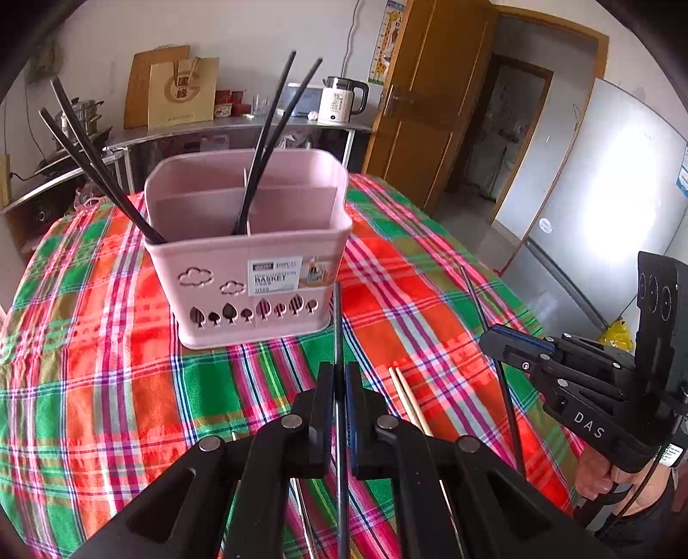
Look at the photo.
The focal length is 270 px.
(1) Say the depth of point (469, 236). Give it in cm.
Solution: 216.7cm
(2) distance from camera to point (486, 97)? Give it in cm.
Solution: 208.1cm
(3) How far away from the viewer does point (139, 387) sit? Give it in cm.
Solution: 16.4cm
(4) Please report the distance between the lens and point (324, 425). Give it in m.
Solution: 0.078m
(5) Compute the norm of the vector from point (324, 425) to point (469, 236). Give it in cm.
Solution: 248.4cm
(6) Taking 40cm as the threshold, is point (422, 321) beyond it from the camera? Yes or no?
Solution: No
